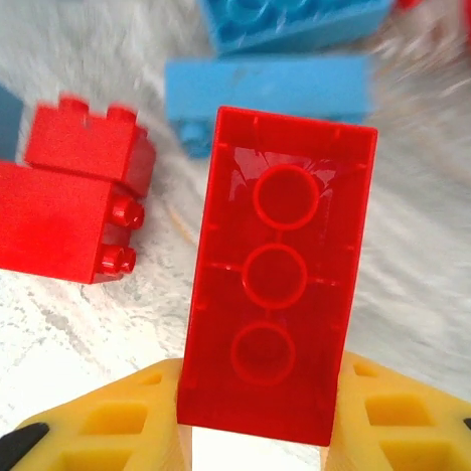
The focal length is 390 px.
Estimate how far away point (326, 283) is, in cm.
7.8
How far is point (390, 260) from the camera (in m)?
0.15
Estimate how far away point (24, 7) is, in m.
0.15
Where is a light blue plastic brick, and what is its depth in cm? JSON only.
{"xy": [314, 88], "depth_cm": 12.2}
